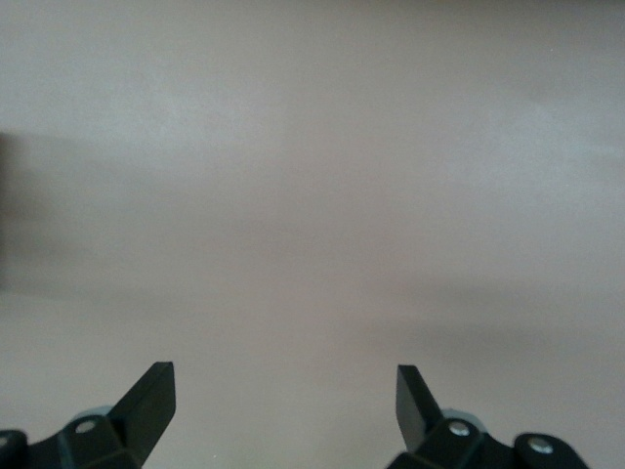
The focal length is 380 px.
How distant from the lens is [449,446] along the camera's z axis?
98 millimetres

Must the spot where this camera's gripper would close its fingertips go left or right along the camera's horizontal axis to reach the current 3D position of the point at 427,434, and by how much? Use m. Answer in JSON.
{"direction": "right", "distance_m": 0.045}

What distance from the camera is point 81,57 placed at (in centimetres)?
54.9

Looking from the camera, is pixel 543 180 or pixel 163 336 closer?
pixel 543 180

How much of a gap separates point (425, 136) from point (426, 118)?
0.083ft

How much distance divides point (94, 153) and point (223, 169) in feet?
0.65

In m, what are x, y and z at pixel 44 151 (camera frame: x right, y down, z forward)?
(-0.412, -0.128, 0.569)

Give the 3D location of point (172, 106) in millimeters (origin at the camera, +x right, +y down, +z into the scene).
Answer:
(-211, -192, 556)

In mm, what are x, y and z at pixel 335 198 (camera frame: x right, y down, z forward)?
(31, -56, 571)

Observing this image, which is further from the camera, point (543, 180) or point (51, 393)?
point (51, 393)

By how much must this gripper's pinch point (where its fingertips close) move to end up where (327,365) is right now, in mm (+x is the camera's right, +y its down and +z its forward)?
(31, 150, 445)

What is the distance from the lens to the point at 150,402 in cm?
12.7

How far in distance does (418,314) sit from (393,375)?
11.0cm

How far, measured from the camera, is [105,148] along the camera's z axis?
0.57 metres

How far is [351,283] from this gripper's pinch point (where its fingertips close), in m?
0.43

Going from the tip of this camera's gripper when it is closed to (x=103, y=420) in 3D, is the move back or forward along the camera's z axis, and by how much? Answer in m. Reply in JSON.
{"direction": "back", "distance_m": 0.055}

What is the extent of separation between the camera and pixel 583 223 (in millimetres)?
569

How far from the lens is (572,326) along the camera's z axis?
1.941 feet

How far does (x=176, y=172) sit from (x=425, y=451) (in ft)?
1.81

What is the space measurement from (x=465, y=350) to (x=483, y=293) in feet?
0.32

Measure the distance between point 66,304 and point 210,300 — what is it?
9.22 inches

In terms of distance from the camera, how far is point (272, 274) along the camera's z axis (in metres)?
0.59

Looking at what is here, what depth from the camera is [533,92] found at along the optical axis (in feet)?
1.78

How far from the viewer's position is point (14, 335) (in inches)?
24.07
